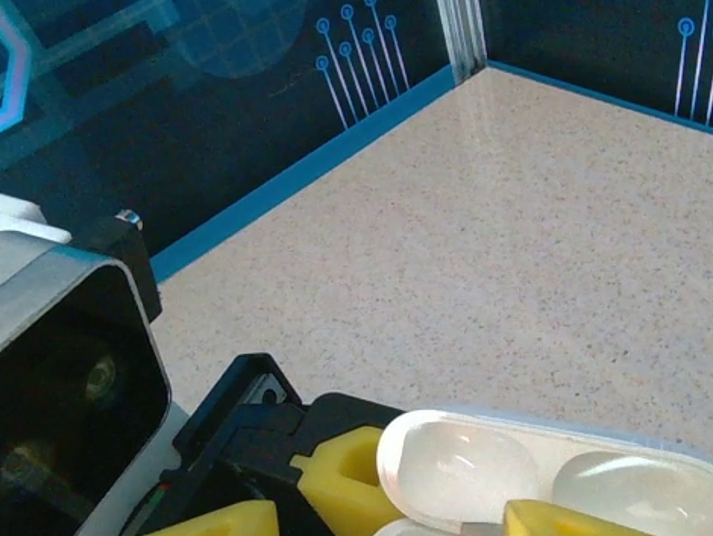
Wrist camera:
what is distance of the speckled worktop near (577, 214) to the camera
56.4 centimeters.

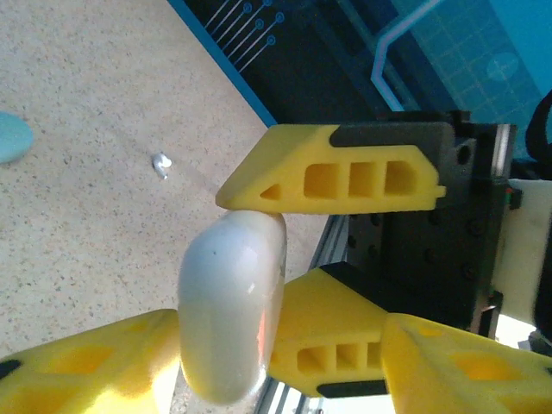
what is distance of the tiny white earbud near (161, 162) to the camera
41.0 centimeters.

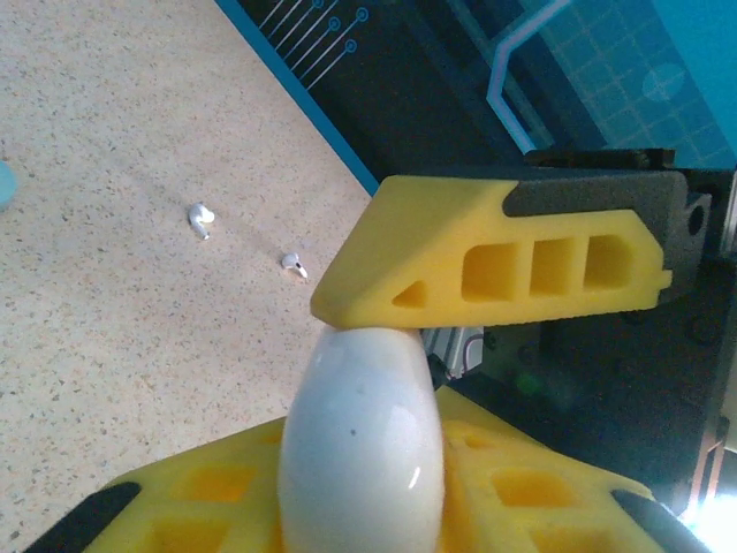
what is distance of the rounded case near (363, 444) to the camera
5.3 centimeters.

